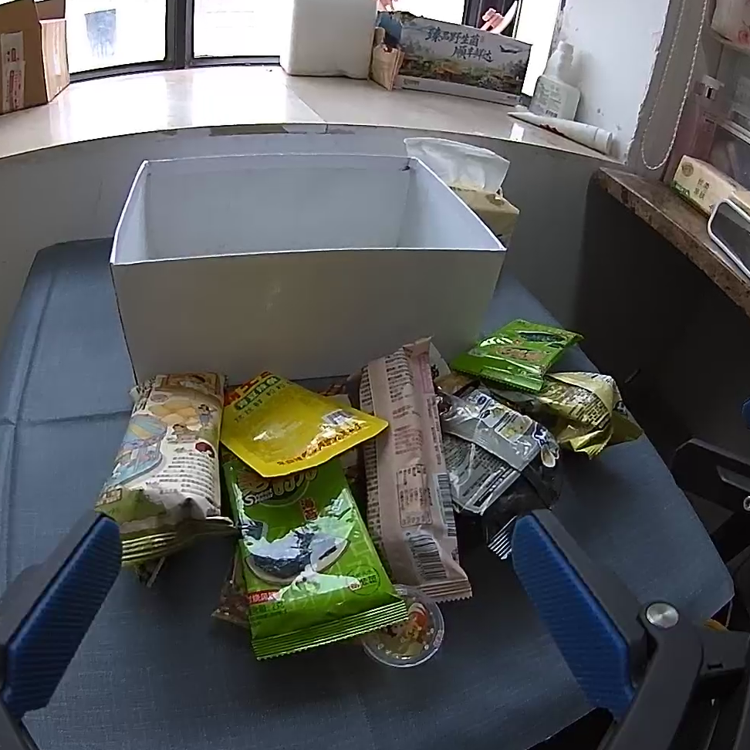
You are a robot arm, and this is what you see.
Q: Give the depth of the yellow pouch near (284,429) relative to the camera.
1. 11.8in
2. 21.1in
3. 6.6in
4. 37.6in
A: 1.
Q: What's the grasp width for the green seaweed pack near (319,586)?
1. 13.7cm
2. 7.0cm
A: 2.
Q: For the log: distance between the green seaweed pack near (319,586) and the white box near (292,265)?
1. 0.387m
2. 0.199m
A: 2.
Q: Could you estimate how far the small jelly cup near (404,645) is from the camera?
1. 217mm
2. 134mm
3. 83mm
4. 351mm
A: 1.
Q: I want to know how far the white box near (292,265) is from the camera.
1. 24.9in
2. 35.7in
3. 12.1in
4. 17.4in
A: 3.
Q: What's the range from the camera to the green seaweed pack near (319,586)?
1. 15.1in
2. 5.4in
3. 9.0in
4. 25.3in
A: 3.
